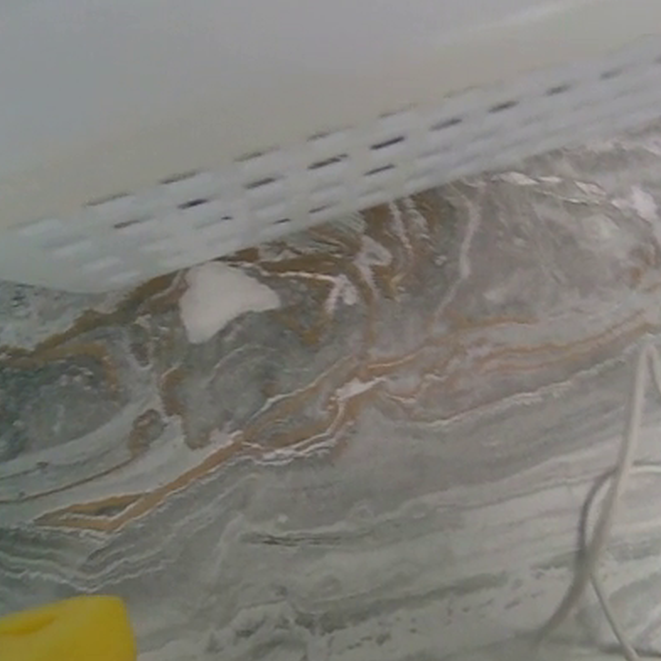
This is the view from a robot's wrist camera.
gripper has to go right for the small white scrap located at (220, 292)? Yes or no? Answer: no
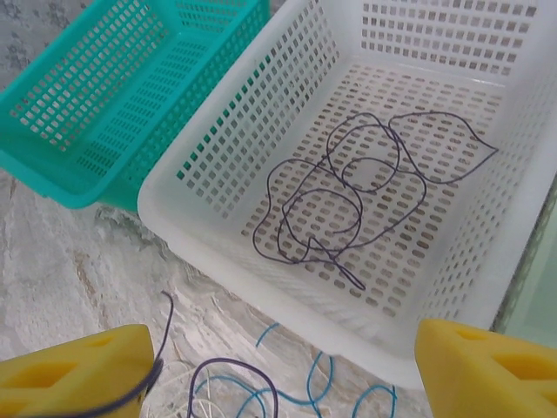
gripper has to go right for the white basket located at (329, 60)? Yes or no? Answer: yes
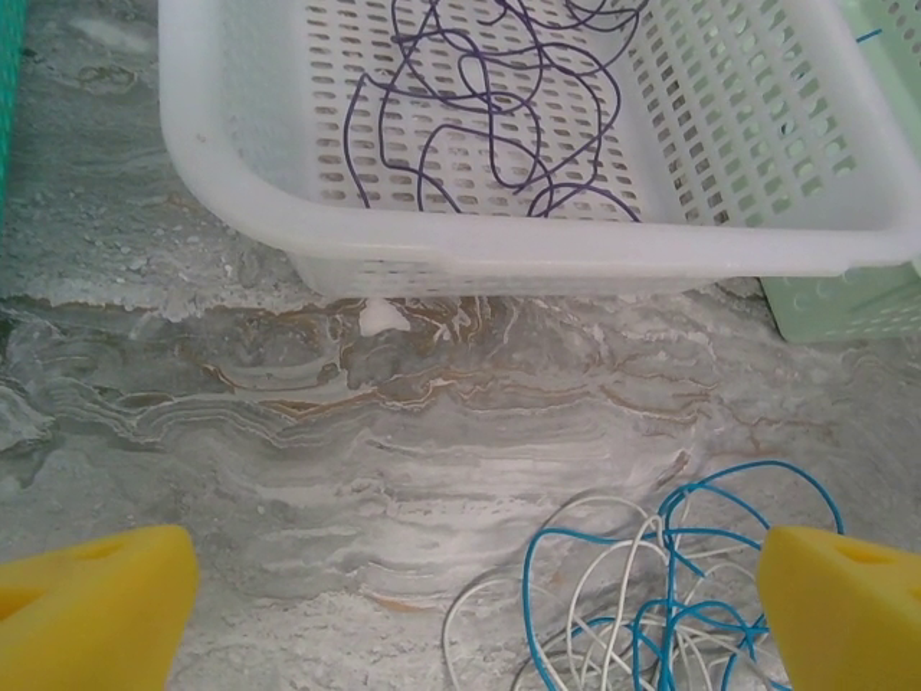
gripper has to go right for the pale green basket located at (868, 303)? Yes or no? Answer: yes
